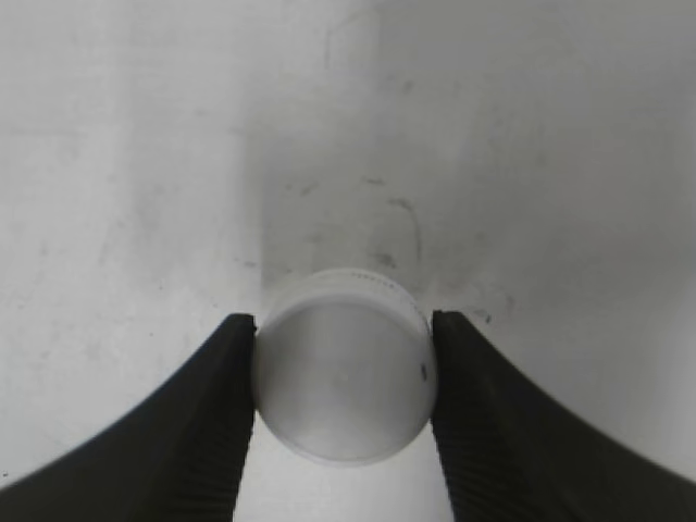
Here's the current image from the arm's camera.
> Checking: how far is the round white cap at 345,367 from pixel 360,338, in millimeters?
7
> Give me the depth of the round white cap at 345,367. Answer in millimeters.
108
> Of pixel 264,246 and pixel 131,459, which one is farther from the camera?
pixel 264,246
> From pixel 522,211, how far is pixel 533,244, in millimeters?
9
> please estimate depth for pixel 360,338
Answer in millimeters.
107
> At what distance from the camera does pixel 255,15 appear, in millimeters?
117
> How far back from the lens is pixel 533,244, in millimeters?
127
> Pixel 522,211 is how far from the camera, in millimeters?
125
